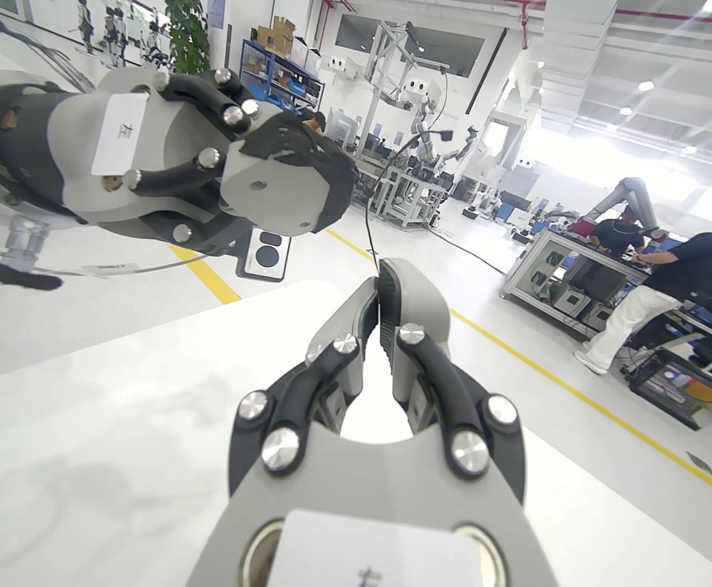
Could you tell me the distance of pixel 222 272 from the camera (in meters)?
1.590

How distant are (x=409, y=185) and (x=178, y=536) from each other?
4.440 meters

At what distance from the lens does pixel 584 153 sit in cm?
556.0

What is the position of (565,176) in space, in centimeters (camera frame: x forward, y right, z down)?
(578.1, 438.4, -228.3)

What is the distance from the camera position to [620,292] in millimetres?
2714

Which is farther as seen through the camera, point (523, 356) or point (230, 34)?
point (230, 34)

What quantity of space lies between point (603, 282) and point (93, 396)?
375.1cm

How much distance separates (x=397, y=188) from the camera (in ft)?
13.694

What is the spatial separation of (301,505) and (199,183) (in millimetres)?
108

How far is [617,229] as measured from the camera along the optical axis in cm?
274.8

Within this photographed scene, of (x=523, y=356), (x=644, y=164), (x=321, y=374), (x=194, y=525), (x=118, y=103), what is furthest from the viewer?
(x=644, y=164)

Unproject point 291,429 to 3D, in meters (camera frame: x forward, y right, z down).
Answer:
(0.060, -0.021, 0.038)

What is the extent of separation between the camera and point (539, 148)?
6.075 m

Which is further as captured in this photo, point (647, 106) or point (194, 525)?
point (647, 106)

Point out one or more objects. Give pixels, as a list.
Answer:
- zip tie [368, 224]

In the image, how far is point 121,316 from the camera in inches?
43.18

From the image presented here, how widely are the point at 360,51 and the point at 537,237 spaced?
6.238 m

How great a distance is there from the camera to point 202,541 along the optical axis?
8.73 inches
